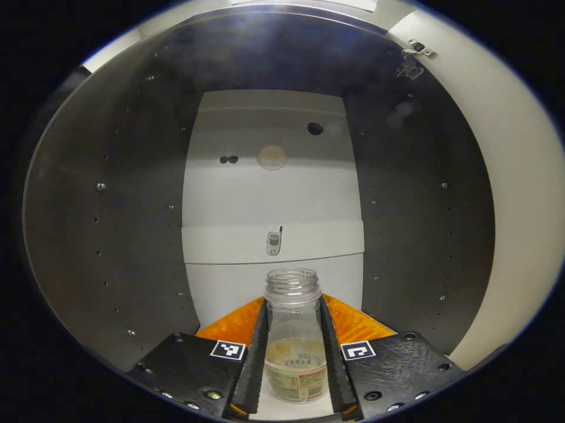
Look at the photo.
how far between the bottle near (293, 335) and pixel (225, 150)
Round it.
Answer:
~33 centimetres
Is the bottle near (293, 335) less than 5 centimetres away from where the picture was taken? Yes or no?
Answer:
no
With pixel (379, 134) as zero, what's the depth of pixel (342, 153)? Round it.
Answer:
~9 centimetres
Please report the distance between the lens and pixel (320, 157). Round it.
Answer:
~34 centimetres
i need the depth for pixel (276, 88)
Round it.
Answer:
~36 centimetres
Range to pixel (225, 150)? Round it.
Answer:
~32 centimetres
